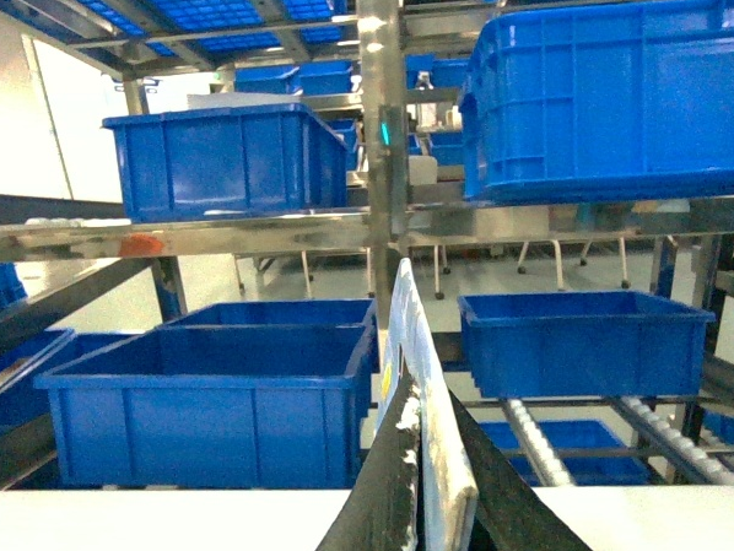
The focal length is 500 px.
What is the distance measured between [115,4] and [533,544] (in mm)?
1014

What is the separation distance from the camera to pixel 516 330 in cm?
100.3

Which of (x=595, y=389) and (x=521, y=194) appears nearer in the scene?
(x=521, y=194)

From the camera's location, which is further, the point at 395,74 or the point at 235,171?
the point at 235,171

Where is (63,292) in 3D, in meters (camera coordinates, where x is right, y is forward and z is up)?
(-0.618, 1.009, -0.035)

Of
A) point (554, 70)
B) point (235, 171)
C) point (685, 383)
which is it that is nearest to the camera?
point (554, 70)

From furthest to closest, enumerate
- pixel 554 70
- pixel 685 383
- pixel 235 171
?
pixel 685 383, pixel 235 171, pixel 554 70

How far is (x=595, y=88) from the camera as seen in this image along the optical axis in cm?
47.1

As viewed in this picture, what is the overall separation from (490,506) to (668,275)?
4.497 feet

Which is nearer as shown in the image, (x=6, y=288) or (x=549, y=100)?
(x=549, y=100)

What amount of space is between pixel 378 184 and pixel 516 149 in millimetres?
141

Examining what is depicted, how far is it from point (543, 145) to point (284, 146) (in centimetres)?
45.1

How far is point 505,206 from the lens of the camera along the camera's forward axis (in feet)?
1.63

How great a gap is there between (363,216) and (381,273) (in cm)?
6.6

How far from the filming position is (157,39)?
0.97 metres

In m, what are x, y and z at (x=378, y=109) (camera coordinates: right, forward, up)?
(0.012, 0.489, 0.164)

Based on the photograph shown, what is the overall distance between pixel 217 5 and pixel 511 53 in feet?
2.13

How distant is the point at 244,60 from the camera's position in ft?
3.78

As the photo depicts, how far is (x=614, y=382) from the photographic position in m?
1.01

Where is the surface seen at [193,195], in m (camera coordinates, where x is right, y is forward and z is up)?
(-0.292, 0.837, 0.135)

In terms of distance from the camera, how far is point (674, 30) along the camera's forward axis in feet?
1.51

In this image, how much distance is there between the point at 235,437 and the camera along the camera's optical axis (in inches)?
27.59

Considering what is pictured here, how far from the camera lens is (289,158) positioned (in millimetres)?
805
